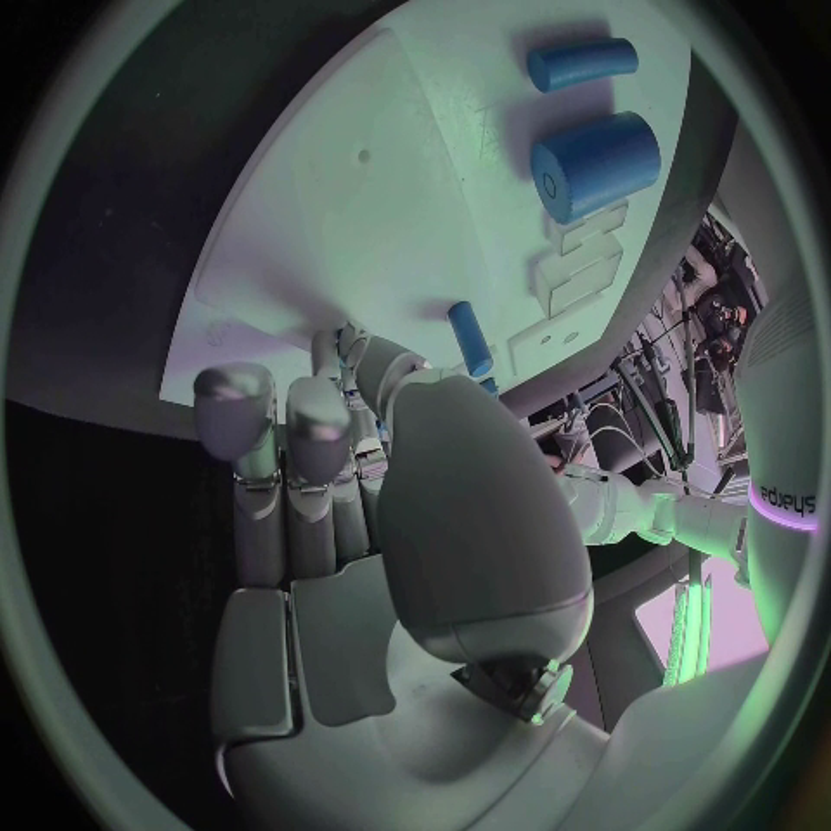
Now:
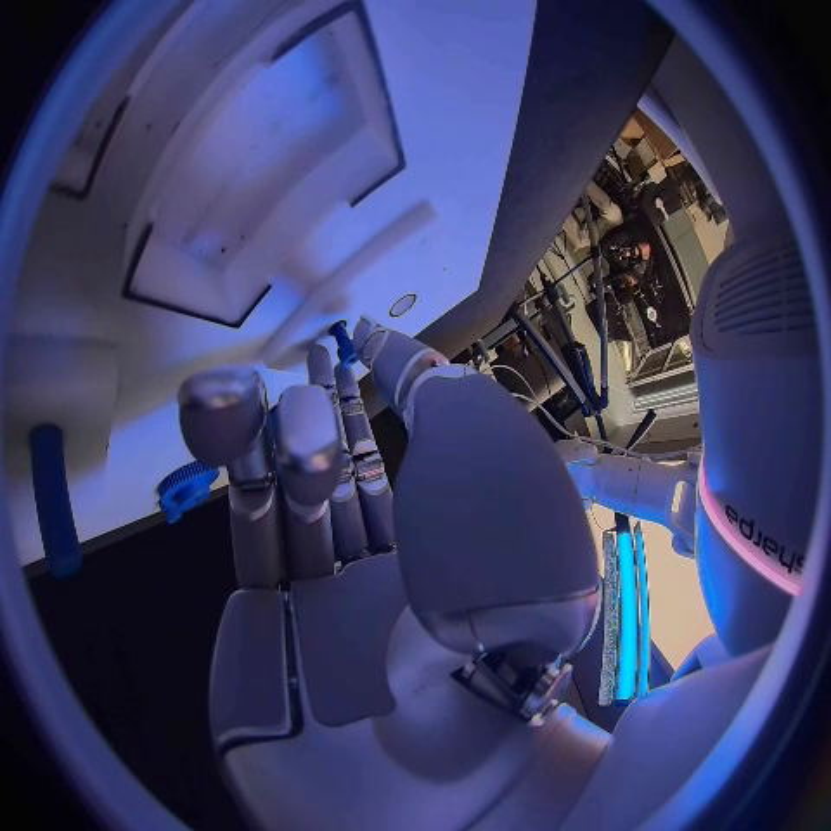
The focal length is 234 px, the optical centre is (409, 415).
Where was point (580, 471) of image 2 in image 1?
[664, 505]
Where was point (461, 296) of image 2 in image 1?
[592, 341]
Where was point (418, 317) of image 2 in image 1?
[569, 349]
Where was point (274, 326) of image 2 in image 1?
[528, 328]
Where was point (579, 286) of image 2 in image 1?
[674, 348]
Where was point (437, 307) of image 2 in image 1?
[579, 345]
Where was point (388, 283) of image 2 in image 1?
[574, 323]
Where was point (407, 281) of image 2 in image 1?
[579, 324]
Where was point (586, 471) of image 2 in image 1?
[668, 506]
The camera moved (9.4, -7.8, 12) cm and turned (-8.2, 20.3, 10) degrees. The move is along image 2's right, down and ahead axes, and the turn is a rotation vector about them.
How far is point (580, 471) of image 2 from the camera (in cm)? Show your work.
Same point in image 1: (664, 505)
Lens distortion: too large to triangulate
Depth ~ 39.0 cm
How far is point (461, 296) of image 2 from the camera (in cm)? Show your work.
Same point in image 1: (592, 341)
Lens distortion: too large to triangulate
Depth ~ 24.0 cm
